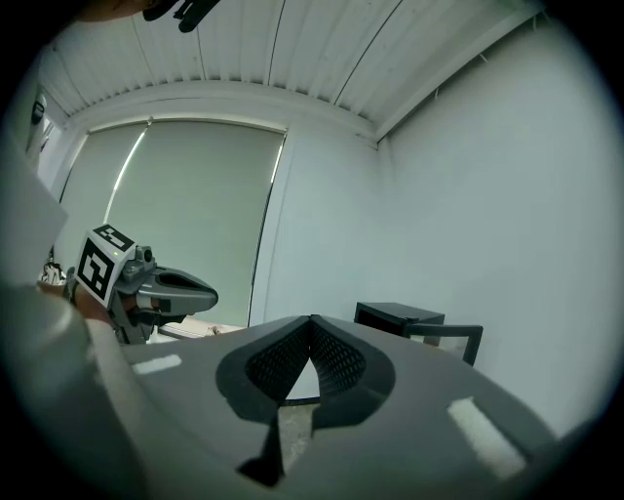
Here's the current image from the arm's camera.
Query: Where along the depth axis is the spot at (429,191), counting from the camera? Tell me briefly.
Result: Its depth is about 0.860 m.
Query: What's the spatial distance between the spot at (320,297) and the spot at (429,191)? Tell me briefly.
Result: roughly 1.114 m
Query: What distance is the spot at (207,276) from the camera at? Tell me briefly.
Result: Its depth is about 1.026 m.
Query: Check: the spot at (357,222) nearer than 0.6 m to camera? Write 1 for yes and 0 for no.
Result: 0
Query: What's the distance to the spot at (253,179) from the camera position? Tell me briefly.
Result: Roughly 1.184 m from the viewpoint.
